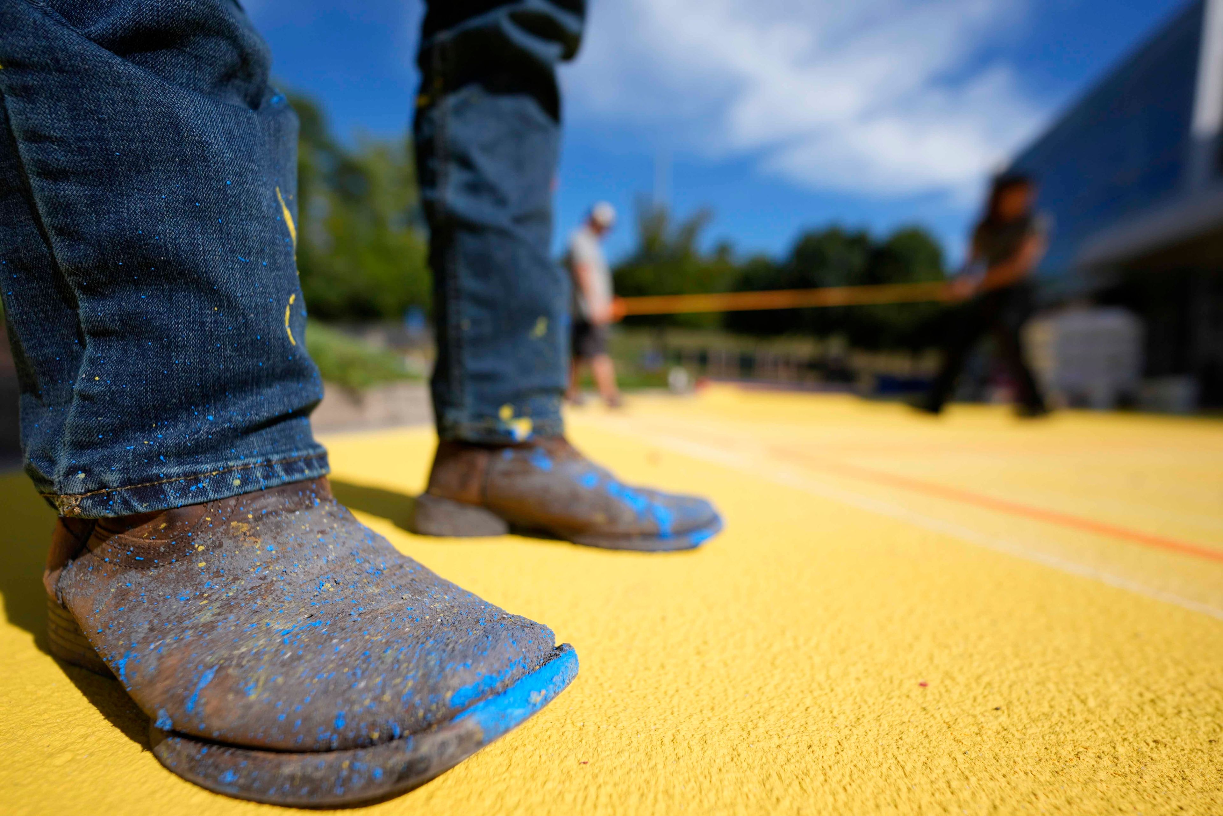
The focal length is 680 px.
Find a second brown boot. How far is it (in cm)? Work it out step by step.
Location: (553, 498)
Endpoints: (431, 481), (719, 523)
Apparent size = √((719 − 431)² + (523 − 481)²) = 291 px
Real size ≈ 29.7 cm
Depth = focal length × real size / apparent size = 680 × 29.7 / 291 = 69.4 cm
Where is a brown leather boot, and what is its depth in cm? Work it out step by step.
Location: (294, 647)
Endpoints: (48, 585), (539, 706)
Apparent size = √((539 − 48)² + (706 − 585)²) = 506 px
Real size ≈ 27.1 cm
Depth = focal length × real size / apparent size = 680 × 27.1 / 506 = 36.4 cm
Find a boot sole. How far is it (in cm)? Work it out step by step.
Location: (341, 763)
Endpoints: (52, 650), (550, 701)
Apparent size = √((550 − 52)² + (701 − 650)²) = 501 px
Real size ≈ 24.0 cm
Depth = focal length × real size / apparent size = 680 × 24.0 / 501 = 32.6 cm
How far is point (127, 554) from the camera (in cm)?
39.2
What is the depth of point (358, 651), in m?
0.35
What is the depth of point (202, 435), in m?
0.40
